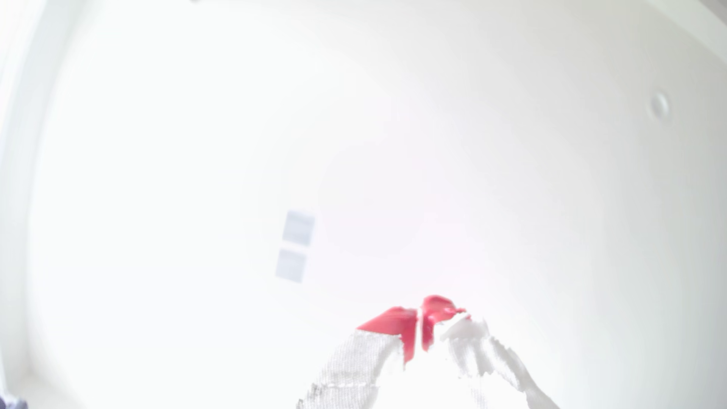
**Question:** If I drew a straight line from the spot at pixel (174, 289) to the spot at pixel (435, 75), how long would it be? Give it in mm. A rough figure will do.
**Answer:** approximately 318 millimetres

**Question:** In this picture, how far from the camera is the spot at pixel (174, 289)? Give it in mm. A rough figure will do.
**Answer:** approximately 414 millimetres

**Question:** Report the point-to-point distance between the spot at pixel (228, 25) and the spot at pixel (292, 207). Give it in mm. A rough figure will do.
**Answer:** approximately 183 millimetres

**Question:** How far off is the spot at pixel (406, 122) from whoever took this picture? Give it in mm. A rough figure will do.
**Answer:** approximately 398 millimetres

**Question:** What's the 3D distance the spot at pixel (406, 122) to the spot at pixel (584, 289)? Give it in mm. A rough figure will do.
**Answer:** approximately 235 millimetres

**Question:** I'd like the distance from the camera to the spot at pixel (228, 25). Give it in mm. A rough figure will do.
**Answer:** approximately 382 millimetres

